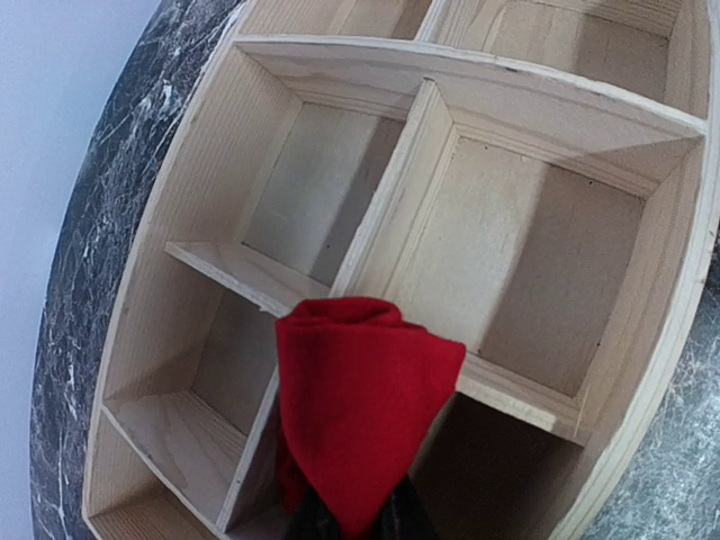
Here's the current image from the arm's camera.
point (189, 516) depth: 16.5 centimetres
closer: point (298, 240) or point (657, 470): point (657, 470)
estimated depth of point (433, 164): 12.0 centimetres
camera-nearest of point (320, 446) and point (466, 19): point (320, 446)
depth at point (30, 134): 23.7 centimetres
